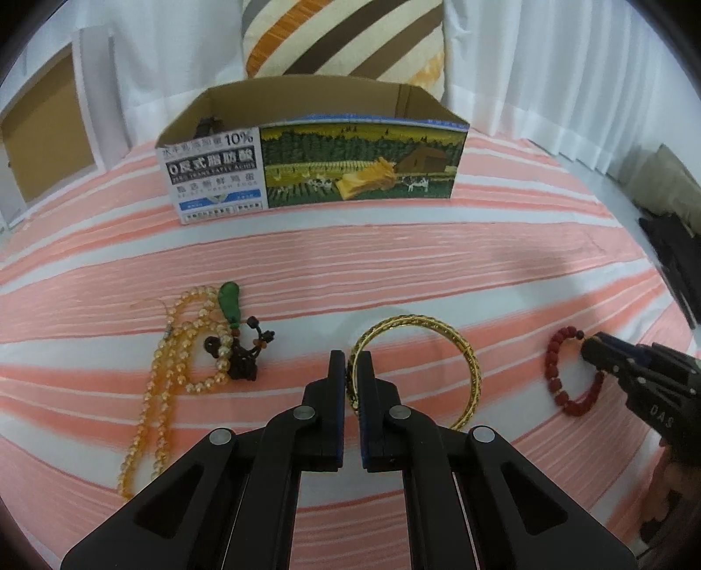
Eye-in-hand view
> What's the depth to the open cardboard box at (350, 171)?
21.4 cm.
> What distance separates the point at (387, 309) from the camera?
16.8 cm.
> In this picture, how far from the camera is the point at (305, 371)?
13.9 cm.
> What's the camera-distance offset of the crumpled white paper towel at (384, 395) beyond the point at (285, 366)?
The camera can't see the crumpled white paper towel from here.
